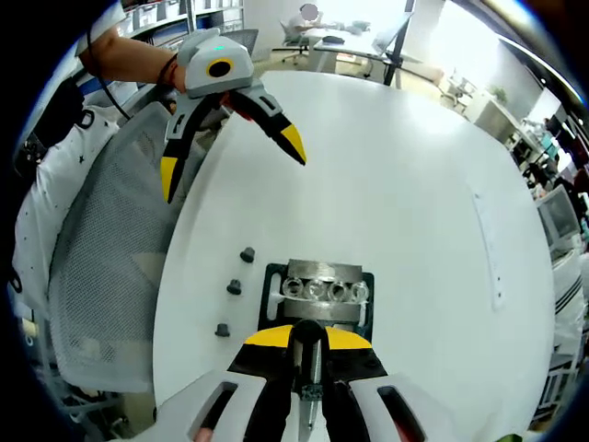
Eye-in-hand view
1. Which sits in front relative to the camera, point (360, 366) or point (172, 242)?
point (360, 366)
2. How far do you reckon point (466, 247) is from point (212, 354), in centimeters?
43.7 cm
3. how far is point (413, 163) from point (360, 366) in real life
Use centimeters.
39.4 cm
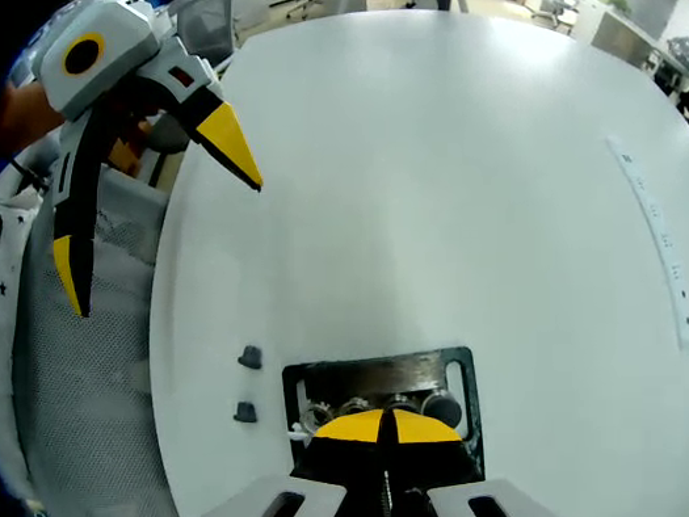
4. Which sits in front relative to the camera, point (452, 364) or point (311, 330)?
point (452, 364)
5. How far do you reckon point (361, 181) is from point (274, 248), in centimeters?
9.6 cm
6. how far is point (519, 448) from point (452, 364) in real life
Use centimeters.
9.1 cm
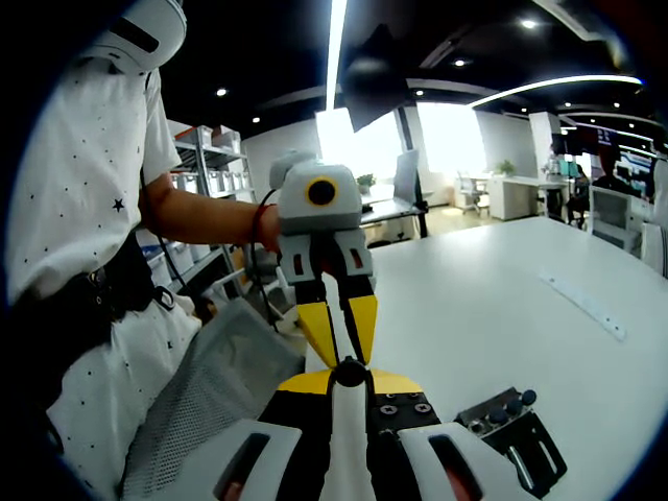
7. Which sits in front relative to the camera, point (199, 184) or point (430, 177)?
point (199, 184)
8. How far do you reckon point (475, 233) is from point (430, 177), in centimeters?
418.2 cm
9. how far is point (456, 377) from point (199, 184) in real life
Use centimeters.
216.6 cm
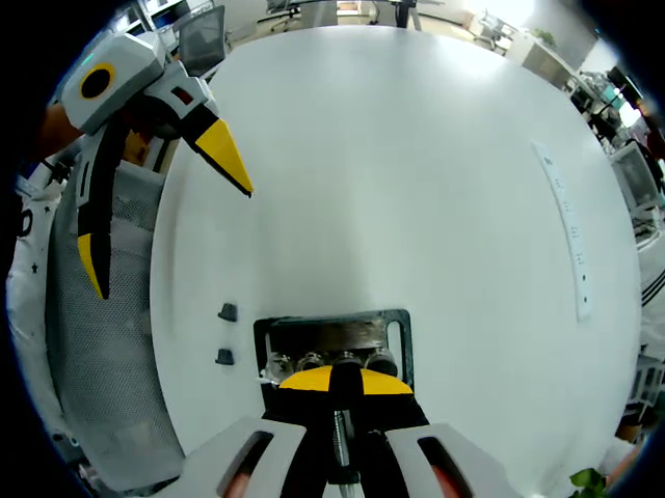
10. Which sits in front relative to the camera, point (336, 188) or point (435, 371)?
point (435, 371)
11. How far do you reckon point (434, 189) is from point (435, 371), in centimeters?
18.1 cm
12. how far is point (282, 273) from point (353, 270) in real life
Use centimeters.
6.4 cm
